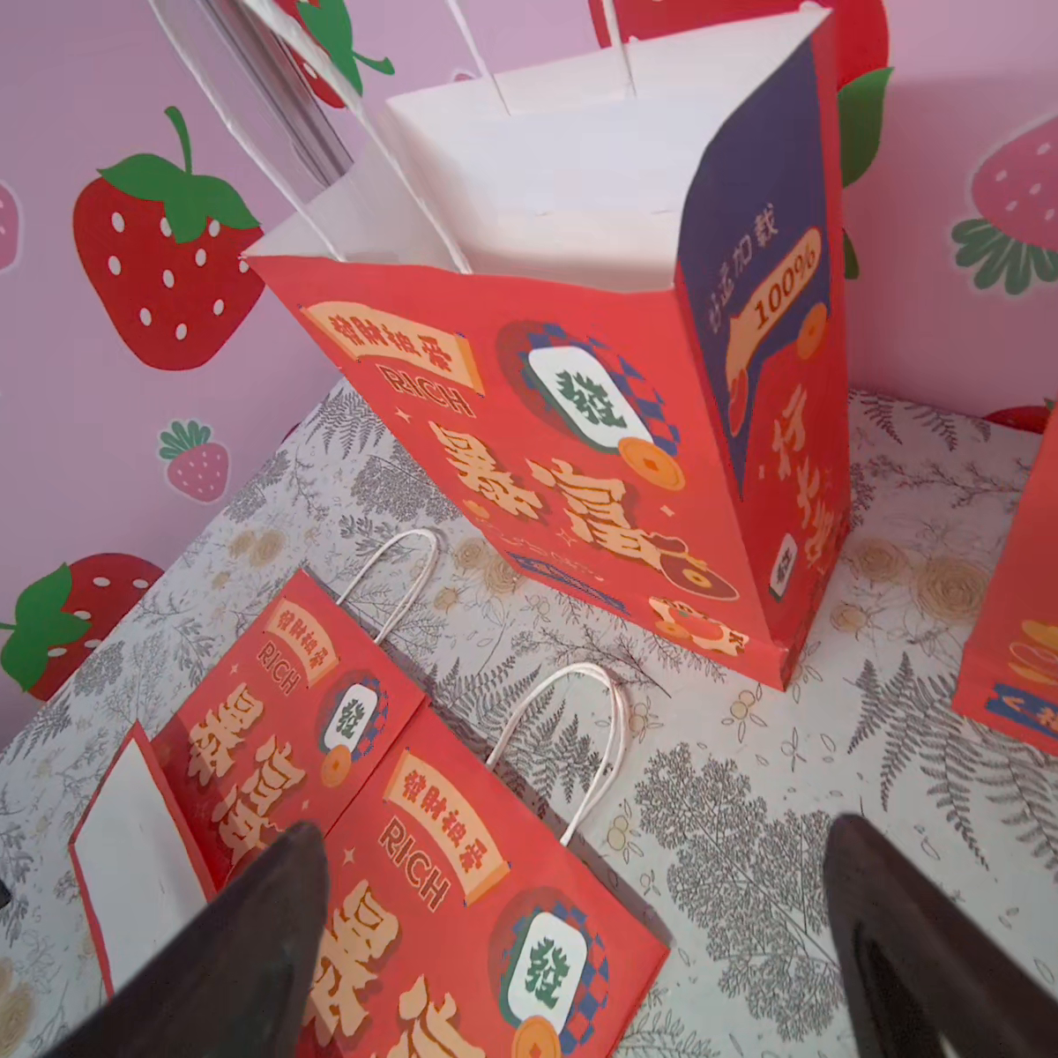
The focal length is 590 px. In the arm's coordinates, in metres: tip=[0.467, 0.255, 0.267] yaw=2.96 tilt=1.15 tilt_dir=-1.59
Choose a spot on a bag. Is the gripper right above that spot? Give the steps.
Bag: pixel (578, 182)
Going straight down, the gripper lands at: (757, 964)
Offset right in the picture ~ -0.004 m
Offset up in the picture ~ 0.251 m
Picture right, in the arm's axes = (cos(yaw), sin(yaw)) = (cos(2.96), sin(2.96)) = (-0.984, 0.181)
Picture up, in the arm's axes = (-sin(yaw), cos(yaw)) = (-0.181, -0.984)
Move = offset right * picture right + offset up * picture up = -0.004 * (-0.984, 0.181) + 0.251 * (-0.181, -0.984) = (-0.041, -0.248) m
Goal = tip + move = (0.467, 0.255) + (-0.041, -0.248) = (0.426, 0.007) m
Distance to move = sqrt((-0.041)**2 + (-0.248)**2) = 0.251 m
Lined up (within 0.02 m)? 0.251 >= 0.02, so no
